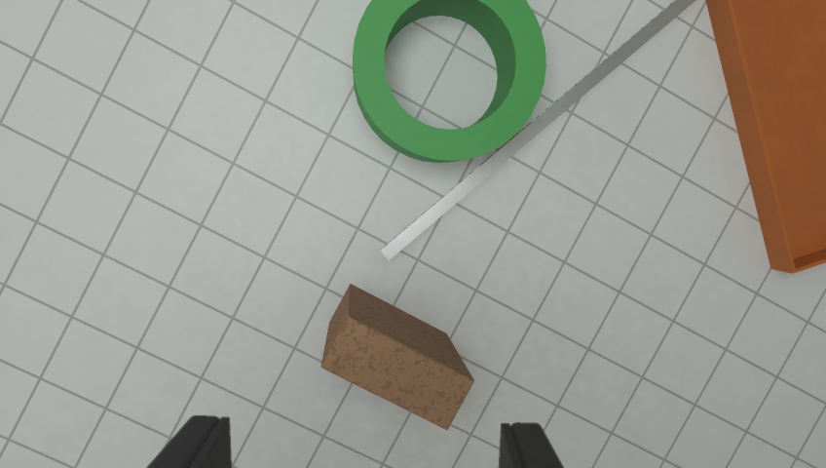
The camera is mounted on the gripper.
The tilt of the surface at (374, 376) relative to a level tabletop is 0°.
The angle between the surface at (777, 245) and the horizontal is 90°.
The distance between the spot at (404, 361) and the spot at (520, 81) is 0.172 m.
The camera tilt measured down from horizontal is 83°.
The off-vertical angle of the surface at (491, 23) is 0°.
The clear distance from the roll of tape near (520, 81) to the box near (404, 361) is 0.091 m.
